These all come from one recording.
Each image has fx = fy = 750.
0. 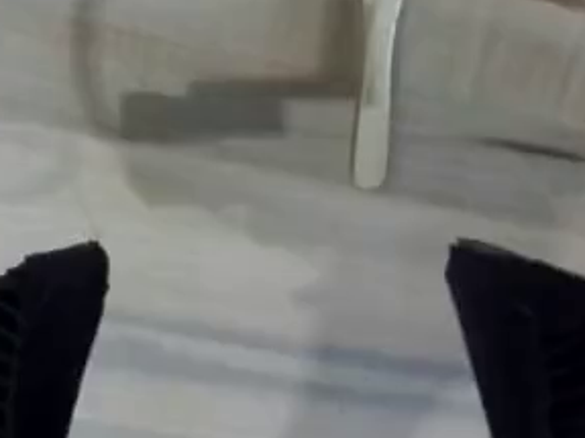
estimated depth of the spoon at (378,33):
0.288 meters
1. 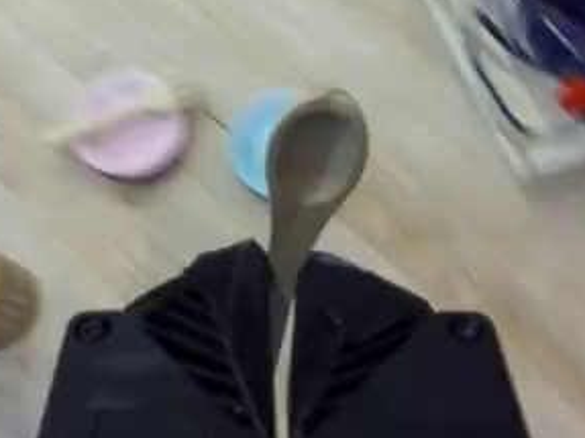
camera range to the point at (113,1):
0.566 meters
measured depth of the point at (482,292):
0.488 meters
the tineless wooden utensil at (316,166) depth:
0.189 meters
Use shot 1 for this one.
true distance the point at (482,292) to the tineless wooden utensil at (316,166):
0.327 meters
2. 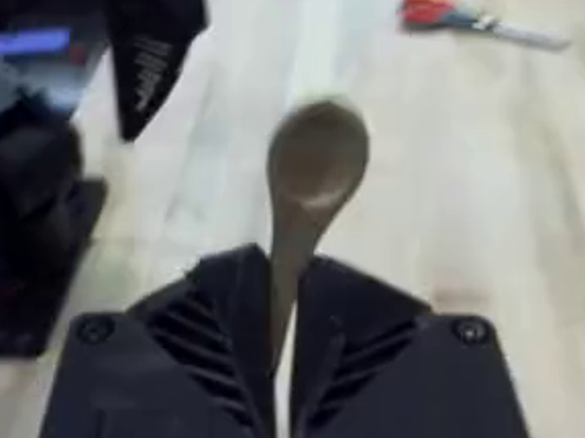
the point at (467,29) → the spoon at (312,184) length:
0.738 meters
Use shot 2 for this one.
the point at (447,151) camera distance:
0.707 meters
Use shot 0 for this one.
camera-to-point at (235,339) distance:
0.347 meters
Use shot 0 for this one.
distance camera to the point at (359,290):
0.340 meters
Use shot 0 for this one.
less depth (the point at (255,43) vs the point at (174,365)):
the point at (255,43)
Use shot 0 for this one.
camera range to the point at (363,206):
0.322 meters
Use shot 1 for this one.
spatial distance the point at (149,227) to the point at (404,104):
0.198 meters
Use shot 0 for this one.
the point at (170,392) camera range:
0.357 meters
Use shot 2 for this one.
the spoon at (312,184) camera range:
0.188 meters
